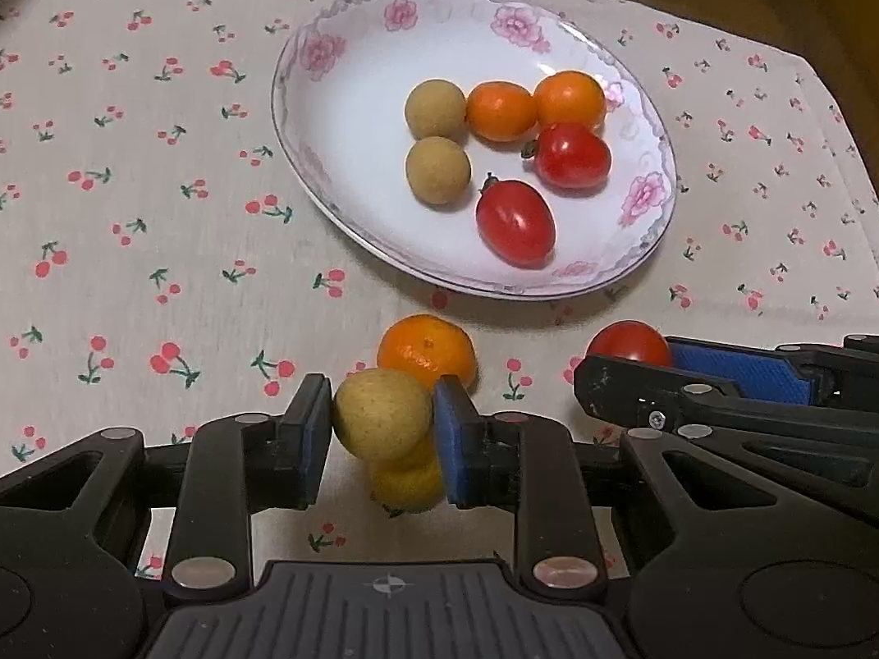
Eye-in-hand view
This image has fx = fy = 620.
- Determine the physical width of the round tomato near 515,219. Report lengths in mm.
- 32 mm.
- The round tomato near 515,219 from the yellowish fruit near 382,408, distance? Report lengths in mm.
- 114 mm.
